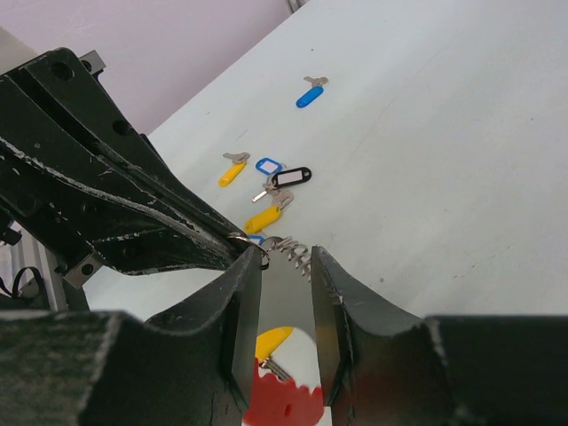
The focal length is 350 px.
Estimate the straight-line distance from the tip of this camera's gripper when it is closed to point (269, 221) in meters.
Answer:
0.239

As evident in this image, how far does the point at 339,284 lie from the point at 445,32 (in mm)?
507

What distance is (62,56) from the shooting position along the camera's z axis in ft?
0.480

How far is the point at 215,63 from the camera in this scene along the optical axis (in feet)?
2.457

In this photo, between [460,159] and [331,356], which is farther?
[460,159]

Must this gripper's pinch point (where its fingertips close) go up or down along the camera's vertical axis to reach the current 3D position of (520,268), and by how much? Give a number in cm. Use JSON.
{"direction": "down", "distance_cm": 2.3}

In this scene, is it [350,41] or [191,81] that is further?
[191,81]

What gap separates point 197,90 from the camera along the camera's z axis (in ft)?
2.465

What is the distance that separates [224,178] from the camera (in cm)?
47.6

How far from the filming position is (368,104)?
17.71 inches

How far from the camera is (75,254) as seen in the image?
0.180 meters

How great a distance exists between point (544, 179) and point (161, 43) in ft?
2.216

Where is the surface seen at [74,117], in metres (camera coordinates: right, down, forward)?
(-0.090, -0.041, 0.145)

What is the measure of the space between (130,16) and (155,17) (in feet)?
0.152

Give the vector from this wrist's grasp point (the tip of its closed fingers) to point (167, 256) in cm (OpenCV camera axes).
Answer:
(-5.8, 0.4, 1.9)

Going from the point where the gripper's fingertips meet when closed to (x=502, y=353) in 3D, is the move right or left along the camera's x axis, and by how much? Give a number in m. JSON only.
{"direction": "right", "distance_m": 0.021}

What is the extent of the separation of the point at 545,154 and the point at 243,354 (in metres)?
0.327

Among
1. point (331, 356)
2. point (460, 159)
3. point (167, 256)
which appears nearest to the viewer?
point (331, 356)

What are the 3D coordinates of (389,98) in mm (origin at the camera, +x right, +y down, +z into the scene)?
(129, -149, 440)

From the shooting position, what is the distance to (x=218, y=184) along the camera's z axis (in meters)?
0.481

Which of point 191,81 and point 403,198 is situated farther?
point 191,81

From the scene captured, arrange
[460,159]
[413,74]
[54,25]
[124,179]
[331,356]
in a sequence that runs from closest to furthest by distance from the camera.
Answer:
[331,356], [124,179], [460,159], [413,74], [54,25]

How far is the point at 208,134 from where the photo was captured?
0.582 m

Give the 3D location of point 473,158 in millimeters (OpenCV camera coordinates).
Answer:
(177, -54, 330)

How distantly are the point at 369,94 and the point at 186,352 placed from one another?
1.542ft

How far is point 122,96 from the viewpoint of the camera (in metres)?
0.670

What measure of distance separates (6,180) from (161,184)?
6.6 centimetres
